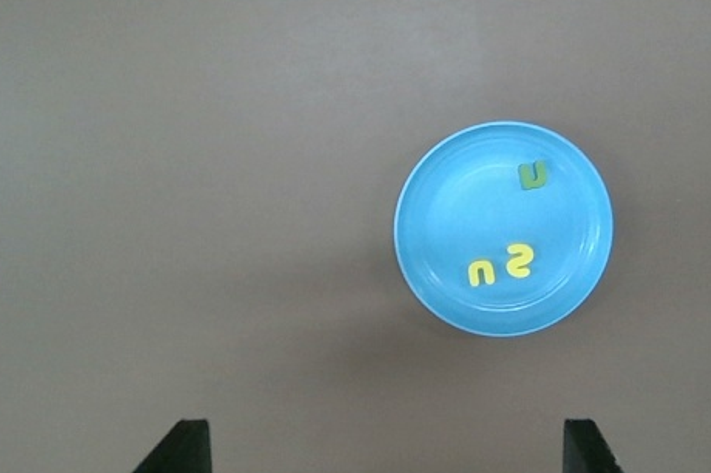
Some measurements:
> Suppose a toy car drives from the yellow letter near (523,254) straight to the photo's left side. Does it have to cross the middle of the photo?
yes
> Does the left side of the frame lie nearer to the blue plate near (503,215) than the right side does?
no
